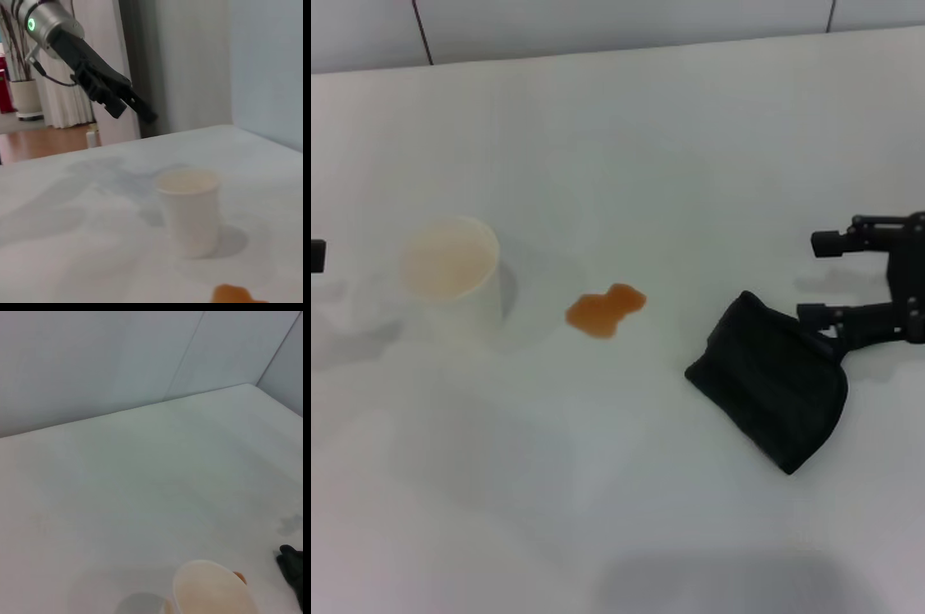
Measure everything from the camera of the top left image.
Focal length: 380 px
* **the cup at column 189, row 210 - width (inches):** 2.4
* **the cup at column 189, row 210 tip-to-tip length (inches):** 4.0
